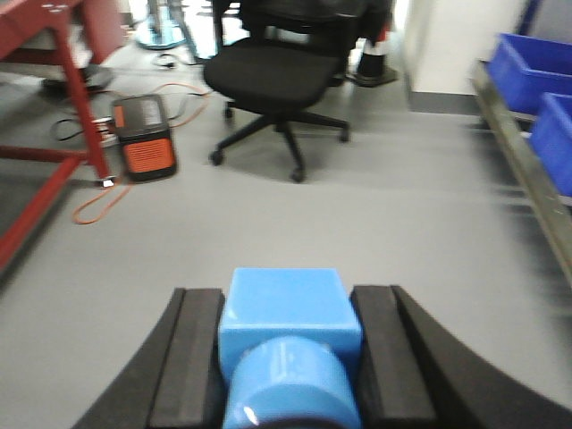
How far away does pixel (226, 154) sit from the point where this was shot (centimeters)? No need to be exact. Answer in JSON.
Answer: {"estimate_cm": 202}
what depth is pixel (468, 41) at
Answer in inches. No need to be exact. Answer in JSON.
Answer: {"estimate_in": 81}
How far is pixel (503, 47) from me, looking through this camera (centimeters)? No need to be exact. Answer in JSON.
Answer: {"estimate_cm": 177}
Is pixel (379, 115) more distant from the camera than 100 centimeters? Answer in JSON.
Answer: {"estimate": true}
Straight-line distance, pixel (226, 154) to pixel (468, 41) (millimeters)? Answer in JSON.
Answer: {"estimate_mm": 1203}
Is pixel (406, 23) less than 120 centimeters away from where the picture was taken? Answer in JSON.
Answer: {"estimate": false}
